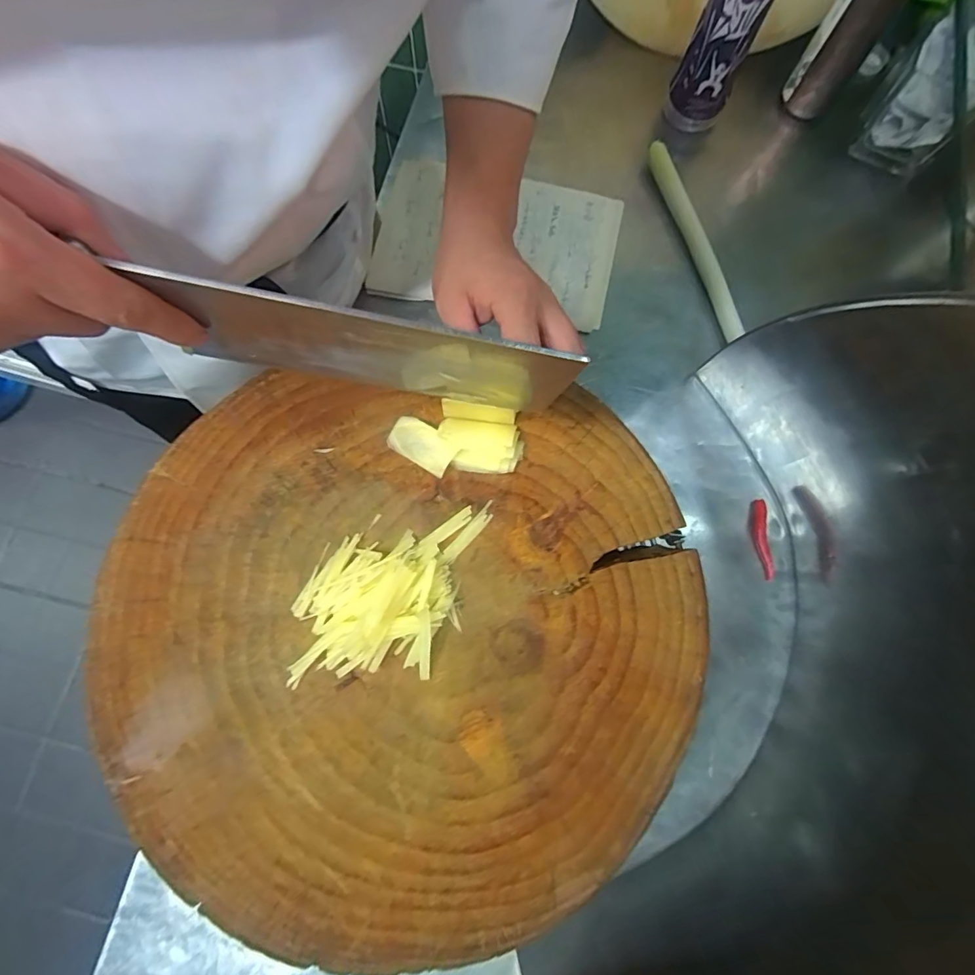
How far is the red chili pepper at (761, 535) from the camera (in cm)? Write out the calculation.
Edge pixels: (756, 499), (767, 581)
Real span ≈ 8.2 cm
Apparent span = √((767 - 756)² + (581 - 499)²) = 83 px
Focal length ≈ 470 px
Depth = focal length · real span / apparent span = 470 · 8.2 / 83 = 46.4 cm
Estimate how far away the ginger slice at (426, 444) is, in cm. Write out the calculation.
Edge pixels: (393, 426), (451, 462)
Real span ≈ 5.0 cm
Apparent span = √((451 - 393)² + (462 - 426)²) = 68 px
Depth = focal length · real span / apparent span = 470 · 5.0 / 68 = 34.6 cm
